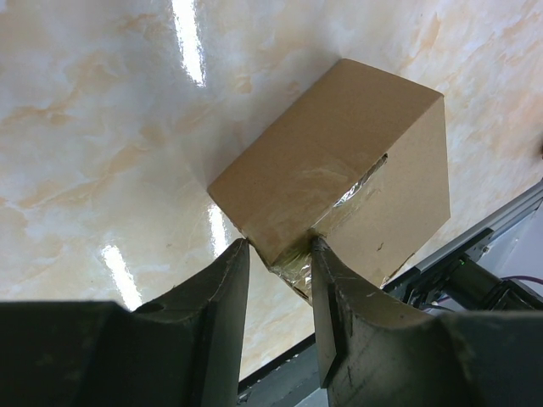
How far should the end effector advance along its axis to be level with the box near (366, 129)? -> About 1.4 inches.
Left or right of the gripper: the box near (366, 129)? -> Right.
